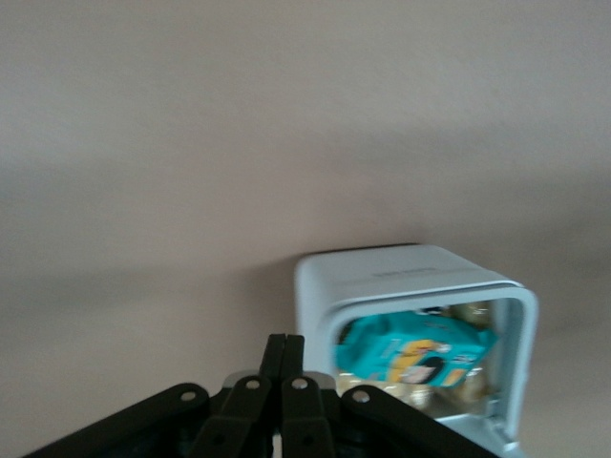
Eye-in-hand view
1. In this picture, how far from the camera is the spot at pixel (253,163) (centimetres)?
30.4 centimetres
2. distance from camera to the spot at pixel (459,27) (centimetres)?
30.6 centimetres
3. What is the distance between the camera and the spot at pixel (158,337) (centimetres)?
32.7 centimetres
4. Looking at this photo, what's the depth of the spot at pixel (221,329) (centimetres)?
33.6 centimetres
